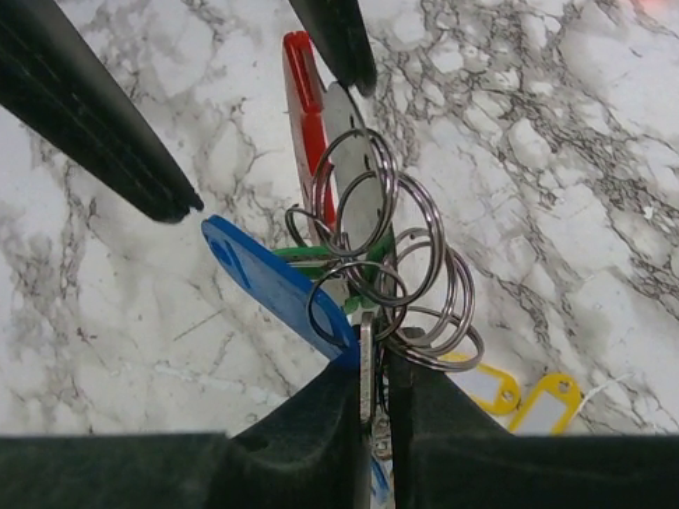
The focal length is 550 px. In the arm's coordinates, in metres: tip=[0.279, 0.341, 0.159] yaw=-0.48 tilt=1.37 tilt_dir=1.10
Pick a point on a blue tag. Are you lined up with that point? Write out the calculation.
Blue tag: at (259, 271)
Spot straight below the gripper: (386, 335)
Offset right in the picture ≈ -0.022 m
Offset up in the picture ≈ 0.000 m
Picture right, in the arm's axes = (cos(yaw), sin(yaw)) = (cos(-0.48), sin(-0.48)) = (0.887, -0.462)
Picture up, in the arm's axes = (-sin(yaw), cos(yaw)) = (0.462, 0.887)
Move = offset right × picture right + offset up × picture up = -0.022 × (0.887, -0.462) + 0.000 × (0.462, 0.887) = (-0.020, 0.010) m
New position = tip + move = (0.279, 0.341) + (-0.020, 0.010) = (0.259, 0.351) m
Distance to move = √((-0.020)² + 0.010²) = 0.022 m
Lined up (within 0.02 m)? 0.022 ≥ 0.02, so no
